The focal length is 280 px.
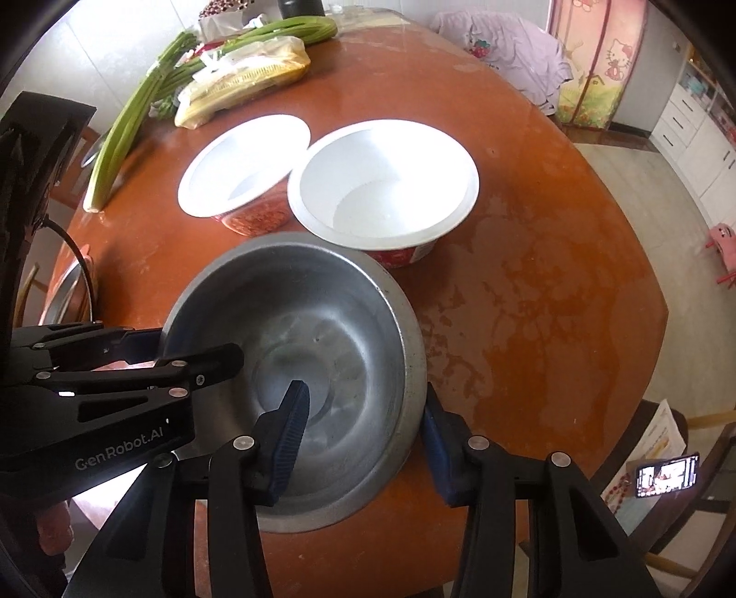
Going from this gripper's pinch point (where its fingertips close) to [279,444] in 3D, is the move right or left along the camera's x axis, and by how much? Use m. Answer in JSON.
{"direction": "left", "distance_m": 0.027}

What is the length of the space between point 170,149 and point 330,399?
0.428 metres

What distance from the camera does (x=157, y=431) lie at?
0.062 metres

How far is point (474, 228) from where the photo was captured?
0.606 ft

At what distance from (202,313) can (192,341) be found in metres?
0.018

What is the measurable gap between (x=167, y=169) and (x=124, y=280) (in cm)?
16.8

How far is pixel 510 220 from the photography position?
0.183 meters

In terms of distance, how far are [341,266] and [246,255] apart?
0.055 metres

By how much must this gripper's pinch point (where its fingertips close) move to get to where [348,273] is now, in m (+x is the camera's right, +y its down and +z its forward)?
(-0.008, -0.056, 0.006)

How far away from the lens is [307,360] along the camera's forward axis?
0.161 m

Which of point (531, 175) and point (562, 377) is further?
point (531, 175)

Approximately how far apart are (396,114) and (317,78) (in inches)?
6.81

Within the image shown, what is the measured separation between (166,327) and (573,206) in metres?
0.313

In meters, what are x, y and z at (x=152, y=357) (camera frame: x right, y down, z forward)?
(-0.122, 0.025, 0.130)

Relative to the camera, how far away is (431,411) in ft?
0.320

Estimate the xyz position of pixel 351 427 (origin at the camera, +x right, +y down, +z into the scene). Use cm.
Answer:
(-0.6, 5.9, 14.2)

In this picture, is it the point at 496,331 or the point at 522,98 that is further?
the point at 522,98

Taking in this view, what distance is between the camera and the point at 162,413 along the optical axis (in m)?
0.065

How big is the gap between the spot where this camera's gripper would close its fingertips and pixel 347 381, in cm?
2.4

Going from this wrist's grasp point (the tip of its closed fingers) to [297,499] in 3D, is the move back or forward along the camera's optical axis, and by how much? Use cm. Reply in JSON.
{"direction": "back", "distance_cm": 2.0}

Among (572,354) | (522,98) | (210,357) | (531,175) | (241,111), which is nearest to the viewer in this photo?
(210,357)

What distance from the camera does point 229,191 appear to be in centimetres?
21.8

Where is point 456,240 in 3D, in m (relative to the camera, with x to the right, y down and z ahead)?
(0.064, -0.051, 0.183)

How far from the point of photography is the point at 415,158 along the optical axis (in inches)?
6.77

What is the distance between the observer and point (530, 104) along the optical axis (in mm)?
235

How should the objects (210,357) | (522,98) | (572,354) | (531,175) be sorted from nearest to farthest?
(210,357), (572,354), (531,175), (522,98)

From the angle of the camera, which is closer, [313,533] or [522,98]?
[313,533]
